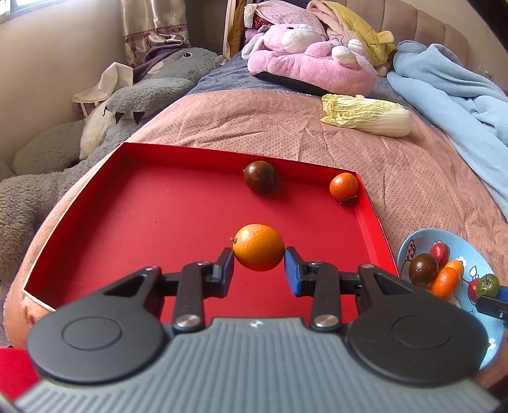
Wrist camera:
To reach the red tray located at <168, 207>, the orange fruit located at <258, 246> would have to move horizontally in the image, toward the left.
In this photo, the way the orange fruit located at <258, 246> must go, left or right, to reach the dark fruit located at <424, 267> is right.
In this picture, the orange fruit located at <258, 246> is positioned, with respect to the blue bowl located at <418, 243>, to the left.
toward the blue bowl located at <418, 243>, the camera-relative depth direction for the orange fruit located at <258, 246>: farther
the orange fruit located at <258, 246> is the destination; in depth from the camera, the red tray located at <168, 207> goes closer
